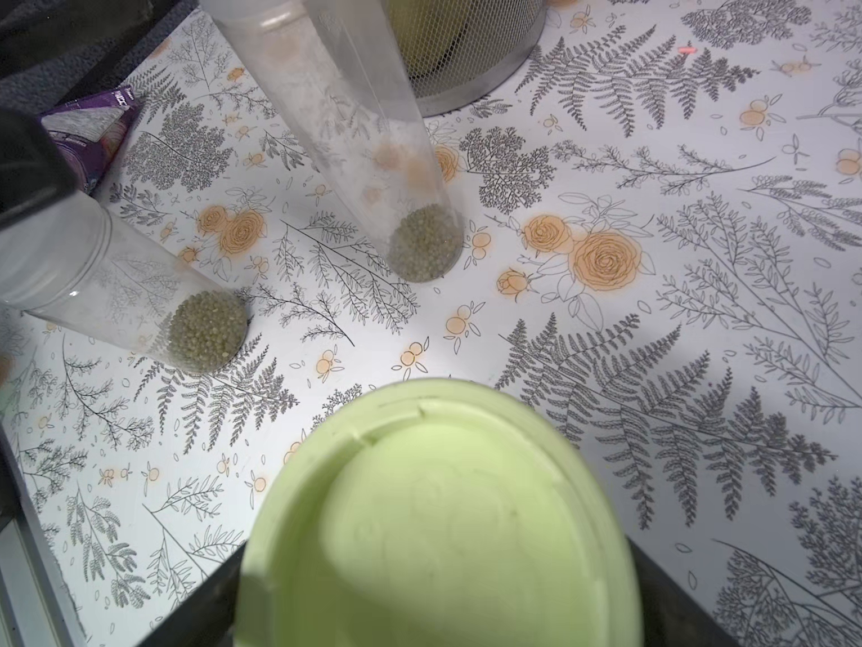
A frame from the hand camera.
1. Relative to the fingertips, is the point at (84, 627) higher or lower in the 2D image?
lower
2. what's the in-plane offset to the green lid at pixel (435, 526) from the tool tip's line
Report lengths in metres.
0.000 right / 0.023 up
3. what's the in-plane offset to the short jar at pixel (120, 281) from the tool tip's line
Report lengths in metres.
0.170 left / 0.024 up
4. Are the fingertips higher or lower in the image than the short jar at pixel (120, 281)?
lower
